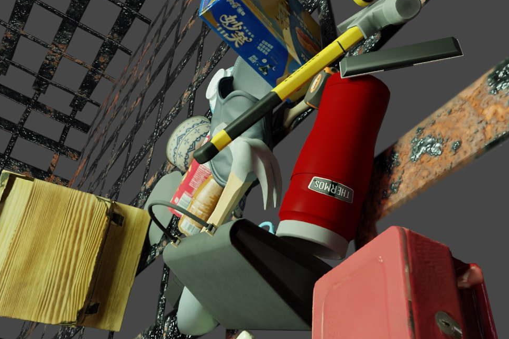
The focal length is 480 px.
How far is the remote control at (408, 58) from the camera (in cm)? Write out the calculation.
Edges: (339, 68), (459, 45)
True size parallel to the image plane ~ 13.0 cm
Size in the image = sqrt((459 - 339)**2 + (68 - 45)**2) = 122 px
Depth = focal length * true size / size in the image = 480 * 13.0 / 122 = 51.1 cm
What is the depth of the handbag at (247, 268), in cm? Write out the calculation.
Edges: (165, 247), (311, 328)
True size parallel to the image plane ~ 19.0 cm
Size in the image = sqrt((311 - 165)**2 + (328 - 247)**2) = 167 px
Depth = focal length * true size / size in the image = 480 * 19.0 / 167 = 54.6 cm
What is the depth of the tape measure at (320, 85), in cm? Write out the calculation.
Edges: (330, 67), (309, 106)
True size parallel to the image plane ~ 6.2 cm
Size in the image = sqrt((330 - 309)**2 + (106 - 67)**2) = 44 px
Depth = focal length * true size / size in the image = 480 * 6.2 / 44 = 67.6 cm
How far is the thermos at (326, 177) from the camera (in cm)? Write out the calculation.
Edges: (368, 75), (308, 252)
True size parallel to the image plane ~ 21.2 cm
Size in the image = sqrt((368 - 308)**2 + (252 - 75)**2) = 187 px
Depth = focal length * true size / size in the image = 480 * 21.2 / 187 = 54.4 cm
